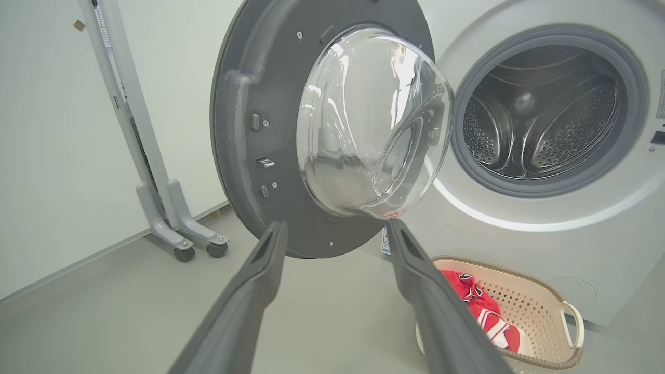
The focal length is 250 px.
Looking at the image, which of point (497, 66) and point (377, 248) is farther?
point (377, 248)

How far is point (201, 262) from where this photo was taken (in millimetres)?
741

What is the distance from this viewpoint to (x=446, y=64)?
551mm

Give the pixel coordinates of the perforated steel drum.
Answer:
[541, 114]

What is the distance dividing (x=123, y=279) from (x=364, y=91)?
0.740m

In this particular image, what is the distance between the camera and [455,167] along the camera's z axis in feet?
2.016

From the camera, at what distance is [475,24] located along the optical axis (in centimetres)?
50.2

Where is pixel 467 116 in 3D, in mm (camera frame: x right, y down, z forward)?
(303, -189, 570)

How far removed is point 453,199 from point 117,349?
0.820 m

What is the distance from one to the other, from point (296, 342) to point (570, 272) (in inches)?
25.47

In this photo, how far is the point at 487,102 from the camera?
0.550 m

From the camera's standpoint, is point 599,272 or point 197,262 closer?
point 599,272

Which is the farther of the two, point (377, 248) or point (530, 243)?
point (377, 248)

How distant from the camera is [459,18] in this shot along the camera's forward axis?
512mm

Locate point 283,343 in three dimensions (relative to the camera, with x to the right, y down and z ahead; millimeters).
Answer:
(-116, 332, 578)

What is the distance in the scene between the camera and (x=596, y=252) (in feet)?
1.706

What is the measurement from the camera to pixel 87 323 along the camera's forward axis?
51.5 cm

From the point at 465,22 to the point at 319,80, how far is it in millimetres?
423
